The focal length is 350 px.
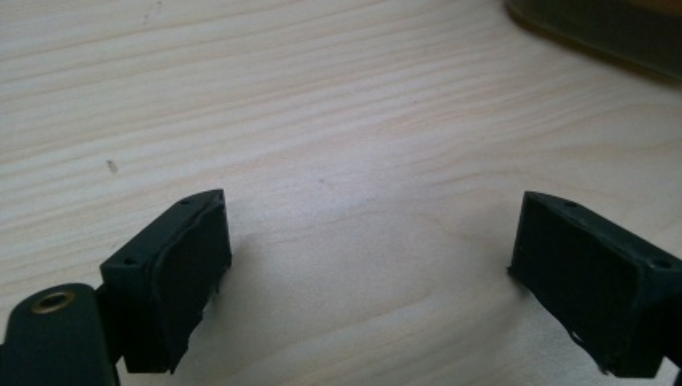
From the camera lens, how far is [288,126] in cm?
12.6

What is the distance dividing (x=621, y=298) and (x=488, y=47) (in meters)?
0.117

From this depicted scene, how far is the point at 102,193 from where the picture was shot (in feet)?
0.372

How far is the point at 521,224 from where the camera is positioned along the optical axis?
87 millimetres

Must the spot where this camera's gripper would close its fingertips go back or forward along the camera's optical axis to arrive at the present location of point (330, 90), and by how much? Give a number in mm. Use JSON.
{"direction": "forward", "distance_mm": 21}

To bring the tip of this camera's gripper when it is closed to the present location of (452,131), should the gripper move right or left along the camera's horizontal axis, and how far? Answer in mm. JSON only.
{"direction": "right", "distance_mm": 31}

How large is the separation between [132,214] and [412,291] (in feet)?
0.294

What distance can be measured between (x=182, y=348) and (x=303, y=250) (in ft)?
0.143

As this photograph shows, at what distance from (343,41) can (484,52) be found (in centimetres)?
5.9

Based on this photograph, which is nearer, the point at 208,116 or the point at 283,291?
the point at 283,291

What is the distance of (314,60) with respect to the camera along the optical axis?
142 millimetres

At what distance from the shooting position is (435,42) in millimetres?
147

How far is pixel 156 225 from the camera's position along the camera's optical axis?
0.072 meters

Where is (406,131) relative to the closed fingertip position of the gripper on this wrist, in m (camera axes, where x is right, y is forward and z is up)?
(0.014, 0.012, 0.030)

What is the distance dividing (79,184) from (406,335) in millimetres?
114

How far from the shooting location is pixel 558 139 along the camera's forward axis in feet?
0.407

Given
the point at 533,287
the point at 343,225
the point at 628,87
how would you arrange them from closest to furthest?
the point at 533,287 → the point at 343,225 → the point at 628,87

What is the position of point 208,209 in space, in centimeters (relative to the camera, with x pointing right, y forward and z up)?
(-3.1, 8.1, -0.4)

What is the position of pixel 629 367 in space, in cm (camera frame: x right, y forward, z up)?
(5.2, 6.2, -3.1)

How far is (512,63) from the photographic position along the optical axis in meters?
0.141

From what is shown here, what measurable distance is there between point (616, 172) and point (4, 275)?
195mm

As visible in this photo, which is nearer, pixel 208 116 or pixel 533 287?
pixel 533 287

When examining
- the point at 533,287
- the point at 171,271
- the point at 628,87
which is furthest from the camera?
the point at 628,87

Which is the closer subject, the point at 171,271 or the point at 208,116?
the point at 171,271

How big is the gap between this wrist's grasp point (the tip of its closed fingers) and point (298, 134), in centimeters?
3.9

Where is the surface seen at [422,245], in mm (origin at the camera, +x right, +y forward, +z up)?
(24, 106, -16)

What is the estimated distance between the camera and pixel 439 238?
0.107m
